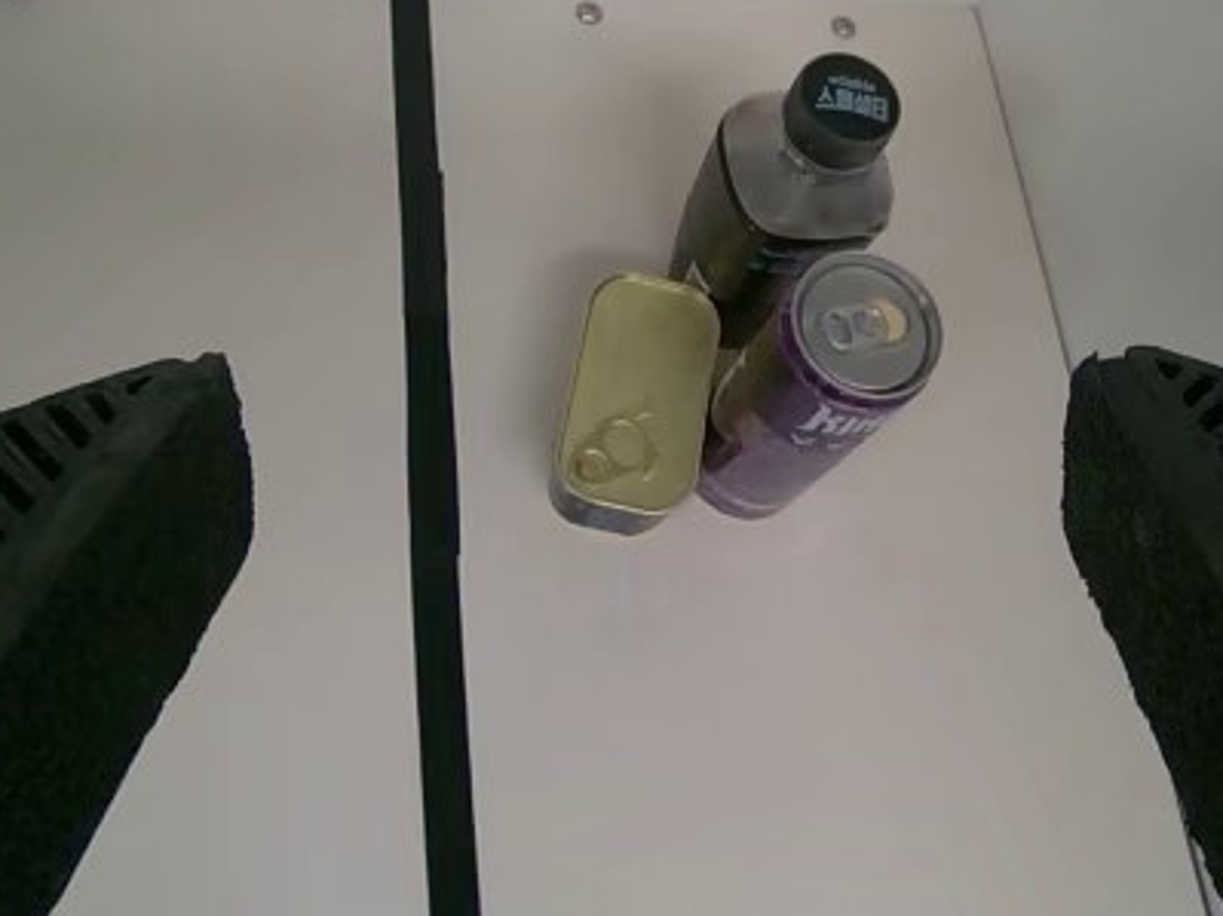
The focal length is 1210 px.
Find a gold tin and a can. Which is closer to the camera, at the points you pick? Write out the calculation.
Gold tin: pixel (636, 415), depth ≈ 48.3 cm
Can: pixel (847, 353), depth ≈ 40.0 cm
Depths: 40.0 < 48.3
Closer: can
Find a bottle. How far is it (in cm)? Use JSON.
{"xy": [792, 188], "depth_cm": 44.7}
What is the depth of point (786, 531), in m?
0.529
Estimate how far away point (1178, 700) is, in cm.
8.6
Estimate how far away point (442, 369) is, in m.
0.517
